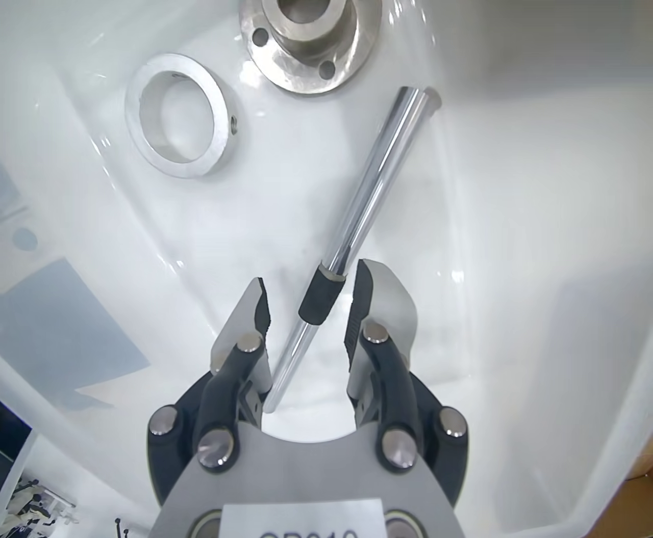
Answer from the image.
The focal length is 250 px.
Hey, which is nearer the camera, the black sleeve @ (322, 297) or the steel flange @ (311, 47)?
Going with the steel flange.
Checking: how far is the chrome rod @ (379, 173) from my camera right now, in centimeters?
Close to 12.4 cm.
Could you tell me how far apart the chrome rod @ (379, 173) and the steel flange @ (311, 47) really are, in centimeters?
Roughly 6.4 cm.
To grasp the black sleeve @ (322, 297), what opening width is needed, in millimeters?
About 19 mm, judging by the image.
